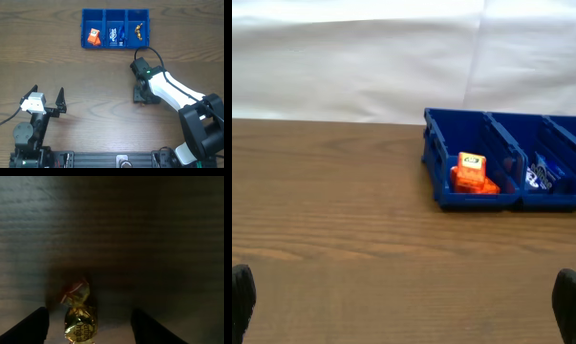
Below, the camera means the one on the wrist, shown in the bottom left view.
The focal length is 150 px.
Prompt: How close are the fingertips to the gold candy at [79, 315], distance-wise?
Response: approx. 15 millimeters

